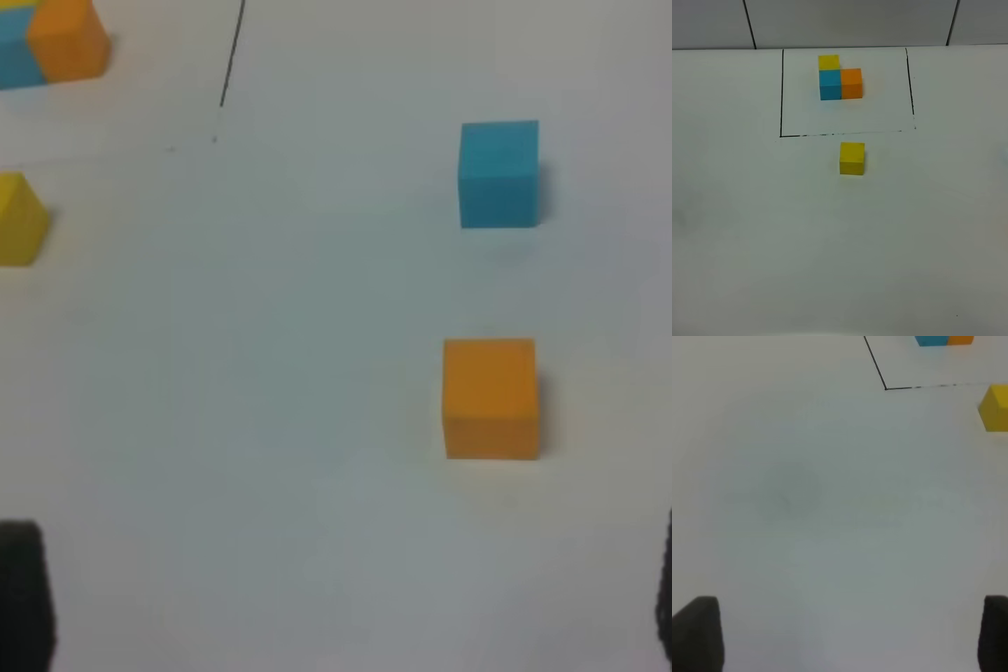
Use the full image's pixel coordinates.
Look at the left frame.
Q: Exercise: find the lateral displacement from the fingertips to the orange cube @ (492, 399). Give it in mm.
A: right: 72mm
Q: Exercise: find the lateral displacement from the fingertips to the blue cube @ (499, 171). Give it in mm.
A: right: 92mm
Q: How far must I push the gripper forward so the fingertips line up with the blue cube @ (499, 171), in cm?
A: around 33.5cm
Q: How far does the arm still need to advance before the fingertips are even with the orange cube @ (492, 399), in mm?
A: around 223mm
